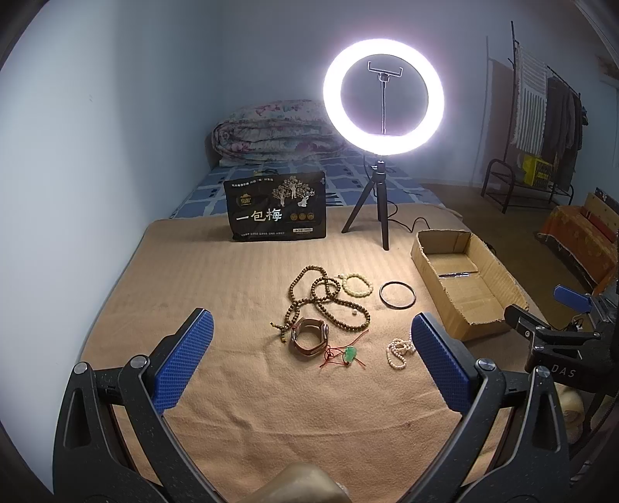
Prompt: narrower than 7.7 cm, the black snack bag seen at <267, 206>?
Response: no

